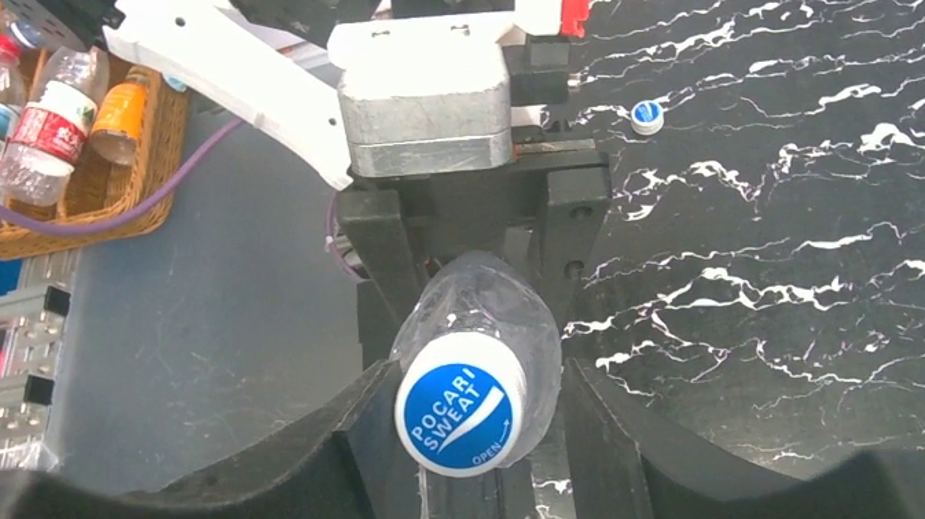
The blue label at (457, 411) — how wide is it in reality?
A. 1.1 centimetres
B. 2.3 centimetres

B

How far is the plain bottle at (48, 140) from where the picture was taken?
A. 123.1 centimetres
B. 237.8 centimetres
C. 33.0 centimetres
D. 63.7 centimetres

D

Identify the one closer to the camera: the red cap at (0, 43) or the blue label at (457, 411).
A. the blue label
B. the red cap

A

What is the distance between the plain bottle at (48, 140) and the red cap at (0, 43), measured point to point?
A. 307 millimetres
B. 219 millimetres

B

